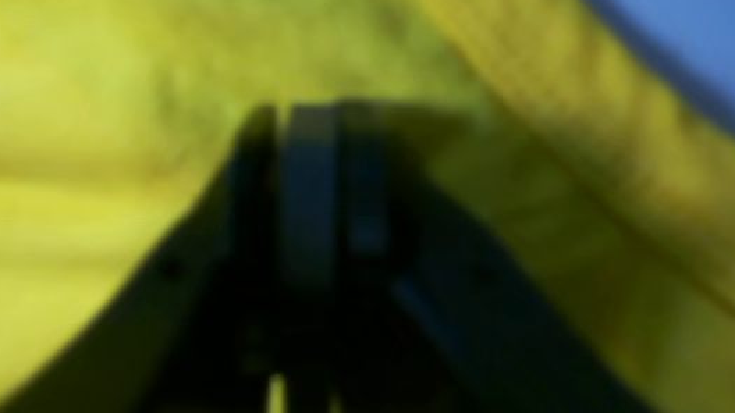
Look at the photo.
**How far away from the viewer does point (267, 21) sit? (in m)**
0.124 m

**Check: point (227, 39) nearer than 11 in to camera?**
yes

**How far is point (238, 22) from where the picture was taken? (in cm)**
12.5 cm

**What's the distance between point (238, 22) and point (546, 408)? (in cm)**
8.5 cm

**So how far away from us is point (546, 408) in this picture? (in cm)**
6.5 cm

